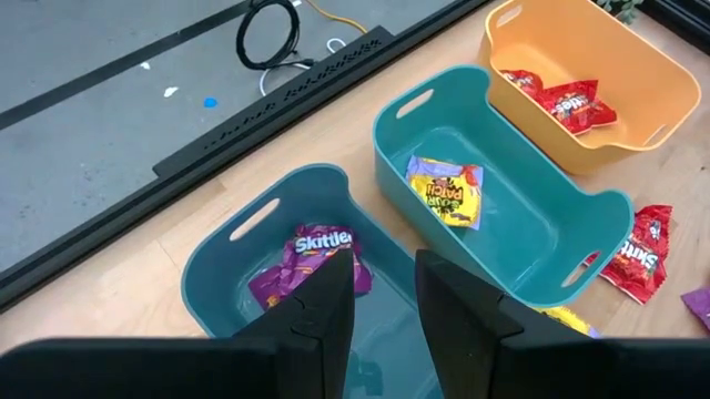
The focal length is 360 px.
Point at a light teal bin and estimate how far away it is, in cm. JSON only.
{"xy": [548, 223], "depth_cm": 35.7}
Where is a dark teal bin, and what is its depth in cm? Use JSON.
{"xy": [391, 366], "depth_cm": 29.2}
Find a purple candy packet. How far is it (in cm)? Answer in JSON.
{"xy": [318, 239], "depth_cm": 31.3}
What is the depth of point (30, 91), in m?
1.358
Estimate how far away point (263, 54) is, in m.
1.458
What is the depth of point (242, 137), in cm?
35.5
